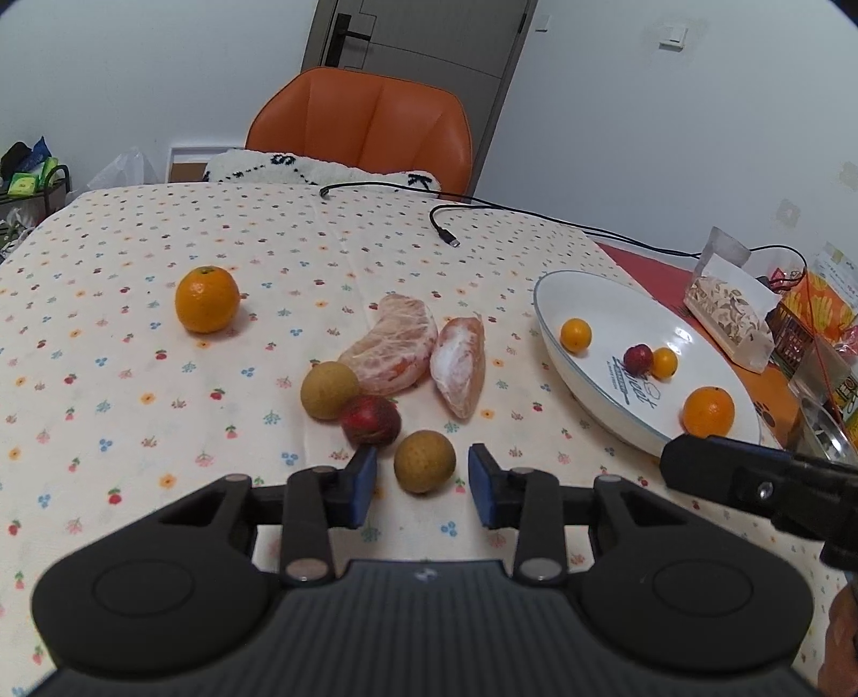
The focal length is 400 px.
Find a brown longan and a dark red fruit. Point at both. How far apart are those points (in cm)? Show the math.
Brown longan: pixel (425, 461), depth ≈ 15.6 cm
Dark red fruit: pixel (371, 420), depth ≈ 16.5 cm
Offset in the image plane ≈ 2.7 cm
Depth offset = 16.5 − 15.6 = 0.9 cm
Straight-line distance = √(offset in the image plane² + depth offset²) = √(2.7² + 0.9²) = 2.8 cm
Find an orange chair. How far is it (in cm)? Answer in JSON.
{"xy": [365, 129], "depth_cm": 76.4}
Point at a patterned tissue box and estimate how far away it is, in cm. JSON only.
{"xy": [730, 317], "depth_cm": 40.3}
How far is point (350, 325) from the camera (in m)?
0.245
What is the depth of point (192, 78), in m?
1.045
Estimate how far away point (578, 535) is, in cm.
16.6
